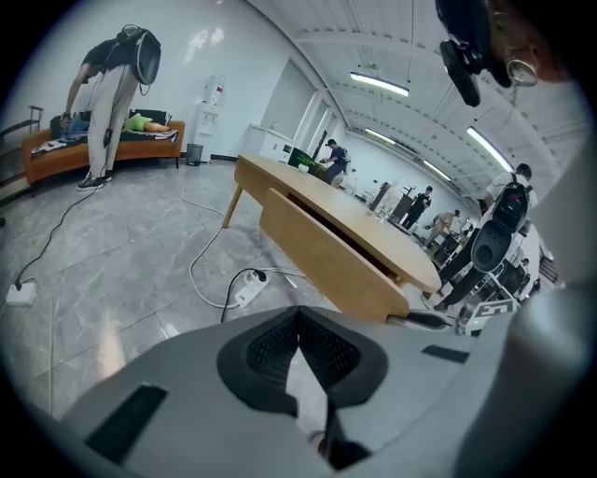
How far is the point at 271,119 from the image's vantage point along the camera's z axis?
2473 mm

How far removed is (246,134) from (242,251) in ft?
8.664

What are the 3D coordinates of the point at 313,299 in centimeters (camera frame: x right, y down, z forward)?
(7.9, 30.3, 65.3)

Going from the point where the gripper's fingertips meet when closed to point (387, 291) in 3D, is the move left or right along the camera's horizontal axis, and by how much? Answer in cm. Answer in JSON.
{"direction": "right", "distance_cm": 14.1}

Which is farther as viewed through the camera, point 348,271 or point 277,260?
point 277,260

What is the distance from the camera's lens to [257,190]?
50.9 cm

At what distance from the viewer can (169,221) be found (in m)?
0.633

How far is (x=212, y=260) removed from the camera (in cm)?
58.8

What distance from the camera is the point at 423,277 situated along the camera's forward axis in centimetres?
24.0

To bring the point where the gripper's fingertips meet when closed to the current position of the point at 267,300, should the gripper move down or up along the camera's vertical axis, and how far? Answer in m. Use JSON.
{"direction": "down", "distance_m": 0.209}

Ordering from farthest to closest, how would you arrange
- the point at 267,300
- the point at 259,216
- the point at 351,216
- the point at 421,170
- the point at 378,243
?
1. the point at 421,170
2. the point at 259,216
3. the point at 267,300
4. the point at 351,216
5. the point at 378,243

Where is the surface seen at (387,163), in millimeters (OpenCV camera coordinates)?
(3342, -2743, 4354)

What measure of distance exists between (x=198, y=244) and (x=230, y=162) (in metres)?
2.298

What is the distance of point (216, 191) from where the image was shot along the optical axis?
1.147 m

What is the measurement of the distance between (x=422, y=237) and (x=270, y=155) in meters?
6.321

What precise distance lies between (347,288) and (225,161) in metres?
2.834

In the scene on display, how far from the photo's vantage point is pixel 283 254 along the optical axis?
0.833m

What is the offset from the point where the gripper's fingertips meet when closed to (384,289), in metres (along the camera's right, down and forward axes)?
(0.137, 0.034, 0.095)

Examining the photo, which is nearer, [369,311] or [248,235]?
[369,311]

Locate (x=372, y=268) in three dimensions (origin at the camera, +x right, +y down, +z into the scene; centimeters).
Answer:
(12.9, 5.3, 22.2)

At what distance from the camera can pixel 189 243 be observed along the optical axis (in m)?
0.597

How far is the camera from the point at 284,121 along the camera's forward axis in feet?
9.116

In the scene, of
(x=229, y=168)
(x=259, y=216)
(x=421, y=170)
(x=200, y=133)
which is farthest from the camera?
(x=421, y=170)

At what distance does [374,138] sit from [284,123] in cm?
358.6

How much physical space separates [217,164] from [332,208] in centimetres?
232.3

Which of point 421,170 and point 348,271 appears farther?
point 421,170

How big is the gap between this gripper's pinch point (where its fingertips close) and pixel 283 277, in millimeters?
601
